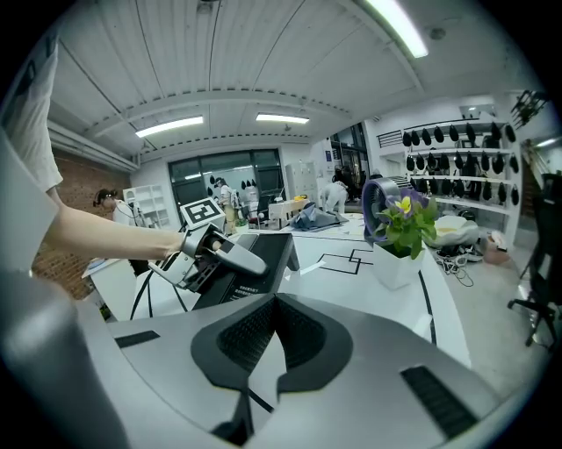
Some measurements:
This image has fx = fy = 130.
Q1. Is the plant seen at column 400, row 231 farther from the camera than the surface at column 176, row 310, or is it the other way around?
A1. The surface at column 176, row 310.

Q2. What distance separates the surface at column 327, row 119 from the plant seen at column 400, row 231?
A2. 4.34 meters.

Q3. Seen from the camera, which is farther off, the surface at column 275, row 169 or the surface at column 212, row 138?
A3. The surface at column 275, row 169.

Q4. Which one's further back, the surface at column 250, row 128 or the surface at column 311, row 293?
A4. The surface at column 250, row 128.

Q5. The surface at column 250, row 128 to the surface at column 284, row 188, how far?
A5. 2.18 meters.

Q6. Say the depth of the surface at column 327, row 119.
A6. 3.00 meters.

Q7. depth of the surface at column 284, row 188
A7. 4.46 meters.

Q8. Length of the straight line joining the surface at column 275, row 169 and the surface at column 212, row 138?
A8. 2.21 meters.

